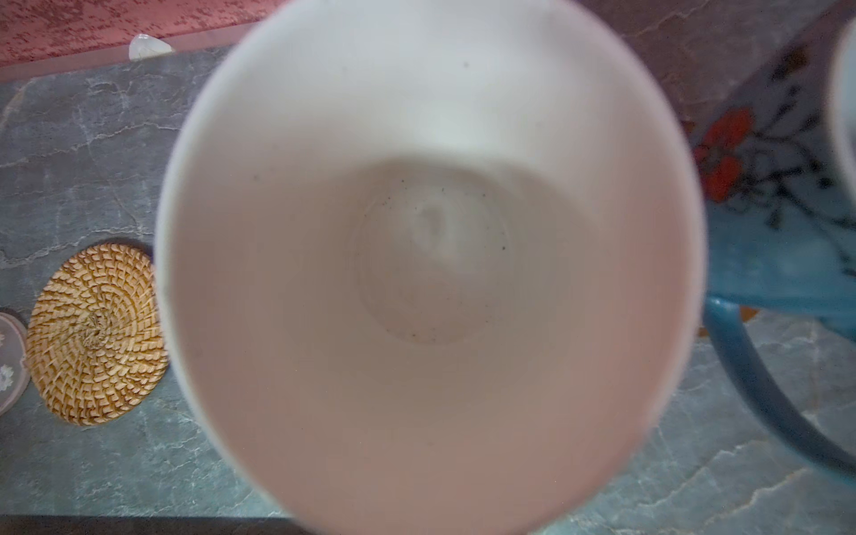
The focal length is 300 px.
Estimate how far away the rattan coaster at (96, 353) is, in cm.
18.8
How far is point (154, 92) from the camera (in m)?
0.219
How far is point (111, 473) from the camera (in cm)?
18.8
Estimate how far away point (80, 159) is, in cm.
21.9
